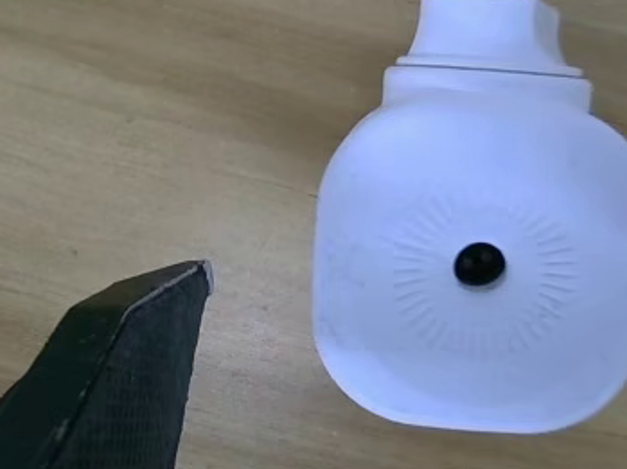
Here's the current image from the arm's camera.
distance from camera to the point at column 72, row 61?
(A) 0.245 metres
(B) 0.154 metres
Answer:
B
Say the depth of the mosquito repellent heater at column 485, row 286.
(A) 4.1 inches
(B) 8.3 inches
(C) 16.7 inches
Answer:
A
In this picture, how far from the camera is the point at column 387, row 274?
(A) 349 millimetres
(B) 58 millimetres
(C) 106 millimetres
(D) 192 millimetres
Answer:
C
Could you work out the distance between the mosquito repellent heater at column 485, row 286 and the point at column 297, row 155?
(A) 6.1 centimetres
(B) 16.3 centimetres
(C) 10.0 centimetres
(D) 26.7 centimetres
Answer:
A
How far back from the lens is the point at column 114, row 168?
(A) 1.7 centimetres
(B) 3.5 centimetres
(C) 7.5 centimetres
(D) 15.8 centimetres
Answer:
D
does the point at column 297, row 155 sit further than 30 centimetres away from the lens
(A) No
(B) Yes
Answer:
A
